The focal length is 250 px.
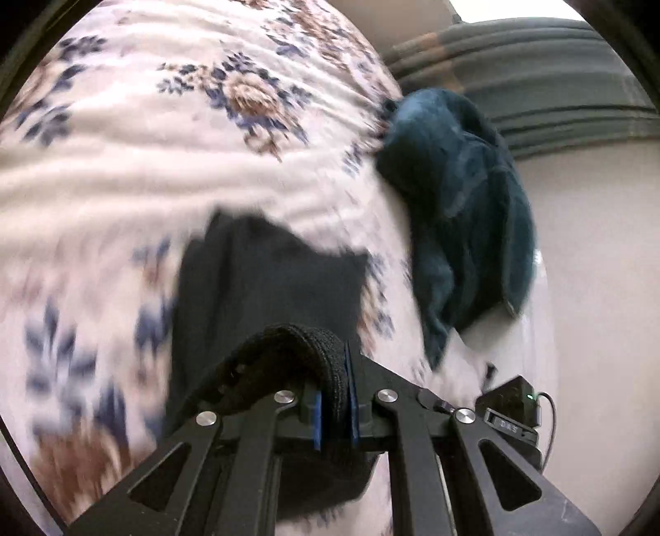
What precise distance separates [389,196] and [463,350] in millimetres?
524

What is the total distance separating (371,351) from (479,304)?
1.798ft

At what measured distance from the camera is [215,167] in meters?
0.218

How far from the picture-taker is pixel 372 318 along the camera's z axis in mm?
412

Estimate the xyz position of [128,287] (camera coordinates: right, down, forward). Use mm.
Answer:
(-158, 8, 148)

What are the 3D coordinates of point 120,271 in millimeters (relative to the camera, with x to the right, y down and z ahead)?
(-164, -5, 144)

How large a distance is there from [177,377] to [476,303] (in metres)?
0.818

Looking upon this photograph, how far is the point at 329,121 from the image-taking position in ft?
1.277

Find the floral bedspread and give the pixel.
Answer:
(124, 165)

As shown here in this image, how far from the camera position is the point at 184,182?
0.191 m

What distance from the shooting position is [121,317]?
140 mm

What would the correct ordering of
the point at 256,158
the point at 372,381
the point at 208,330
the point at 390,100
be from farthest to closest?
the point at 390,100, the point at 256,158, the point at 208,330, the point at 372,381

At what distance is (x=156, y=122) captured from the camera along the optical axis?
16.0 cm

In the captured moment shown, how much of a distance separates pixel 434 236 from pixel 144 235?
55.2 centimetres

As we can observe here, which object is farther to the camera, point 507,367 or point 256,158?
point 507,367

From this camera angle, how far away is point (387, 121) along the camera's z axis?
597 millimetres

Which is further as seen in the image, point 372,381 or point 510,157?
point 510,157

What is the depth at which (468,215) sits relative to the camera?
21.10 inches
